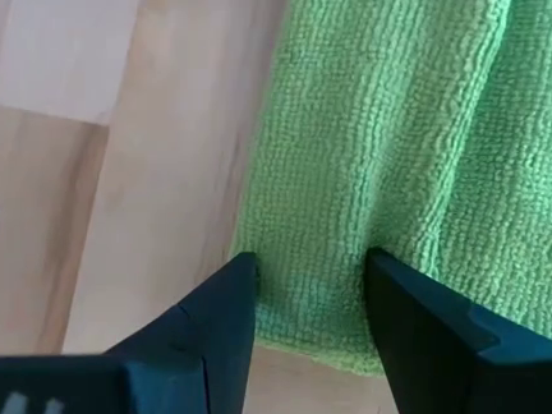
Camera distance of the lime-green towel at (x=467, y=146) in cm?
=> 10.2
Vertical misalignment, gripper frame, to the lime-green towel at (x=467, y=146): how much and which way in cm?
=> up by 3.2
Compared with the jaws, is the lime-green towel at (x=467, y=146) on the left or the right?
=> right
